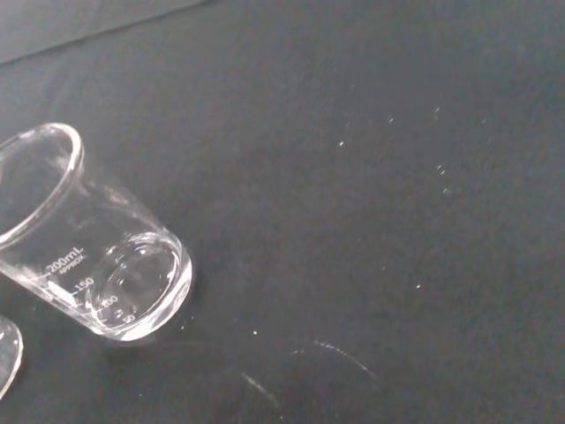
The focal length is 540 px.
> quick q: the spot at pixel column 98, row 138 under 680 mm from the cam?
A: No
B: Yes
B: Yes
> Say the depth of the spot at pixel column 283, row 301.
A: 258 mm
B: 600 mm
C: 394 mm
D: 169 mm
A: 258 mm
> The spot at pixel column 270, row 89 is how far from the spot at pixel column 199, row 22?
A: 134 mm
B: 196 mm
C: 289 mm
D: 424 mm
A: 134 mm
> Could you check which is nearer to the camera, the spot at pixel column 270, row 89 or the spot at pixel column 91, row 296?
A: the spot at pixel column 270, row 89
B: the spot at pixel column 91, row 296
B: the spot at pixel column 91, row 296
